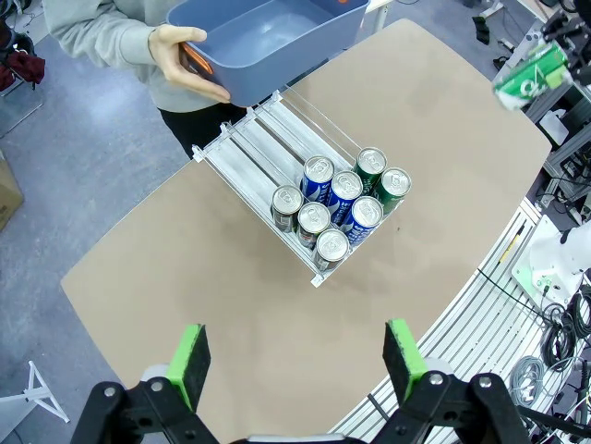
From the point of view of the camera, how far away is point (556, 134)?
4.823ft

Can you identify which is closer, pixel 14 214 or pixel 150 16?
pixel 150 16

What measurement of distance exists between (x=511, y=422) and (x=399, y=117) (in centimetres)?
76.3

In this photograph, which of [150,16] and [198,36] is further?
[150,16]

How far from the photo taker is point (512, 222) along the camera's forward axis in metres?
0.821

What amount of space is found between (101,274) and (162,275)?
147mm

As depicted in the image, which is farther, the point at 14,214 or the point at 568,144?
the point at 14,214

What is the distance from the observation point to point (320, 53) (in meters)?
0.465

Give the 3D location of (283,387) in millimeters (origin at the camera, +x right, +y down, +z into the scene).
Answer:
(-26, 300, 566)

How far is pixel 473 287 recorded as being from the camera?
2.511 ft

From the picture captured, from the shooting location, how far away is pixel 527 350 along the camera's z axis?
712 mm

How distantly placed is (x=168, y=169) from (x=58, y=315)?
0.998 metres

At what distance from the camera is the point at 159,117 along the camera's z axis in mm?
1749

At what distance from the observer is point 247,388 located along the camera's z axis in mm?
563

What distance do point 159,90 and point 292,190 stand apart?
414 millimetres

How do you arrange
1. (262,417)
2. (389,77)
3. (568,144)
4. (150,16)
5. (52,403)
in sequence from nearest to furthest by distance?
(150,16) < (262,417) < (389,77) < (52,403) < (568,144)

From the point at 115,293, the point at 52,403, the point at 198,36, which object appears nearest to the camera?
the point at 198,36

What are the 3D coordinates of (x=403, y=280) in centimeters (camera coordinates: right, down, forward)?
(21.0, 11.0, 63.0)

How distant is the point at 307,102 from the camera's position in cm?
73.8

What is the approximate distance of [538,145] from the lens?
2.432ft

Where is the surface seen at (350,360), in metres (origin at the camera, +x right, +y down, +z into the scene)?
(0.101, 0.254, 0.585)

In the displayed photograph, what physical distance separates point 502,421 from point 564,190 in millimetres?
2163

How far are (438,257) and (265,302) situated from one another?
36.1cm
